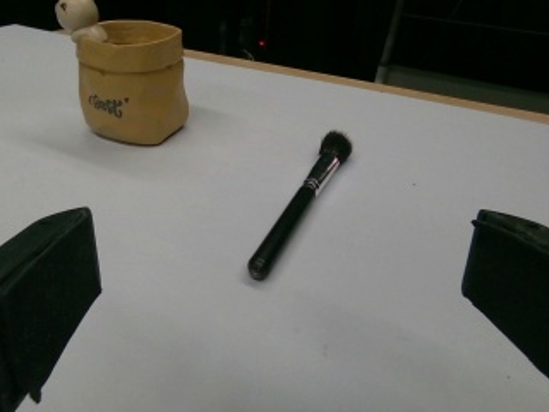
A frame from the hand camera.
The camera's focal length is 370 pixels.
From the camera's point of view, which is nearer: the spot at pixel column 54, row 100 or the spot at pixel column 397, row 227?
spot at pixel column 397, row 227
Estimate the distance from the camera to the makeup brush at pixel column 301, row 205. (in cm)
21.8
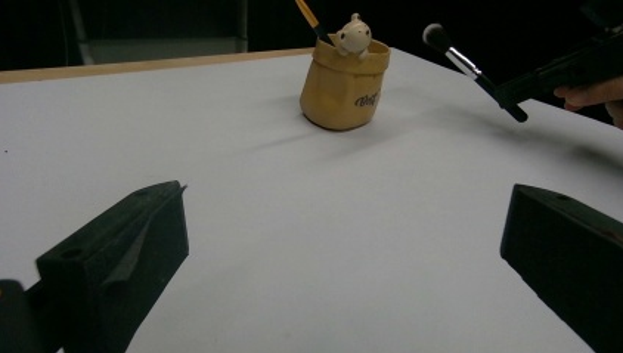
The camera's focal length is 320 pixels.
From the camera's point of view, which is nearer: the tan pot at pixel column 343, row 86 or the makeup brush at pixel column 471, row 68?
tan pot
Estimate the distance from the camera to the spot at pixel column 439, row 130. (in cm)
36.4
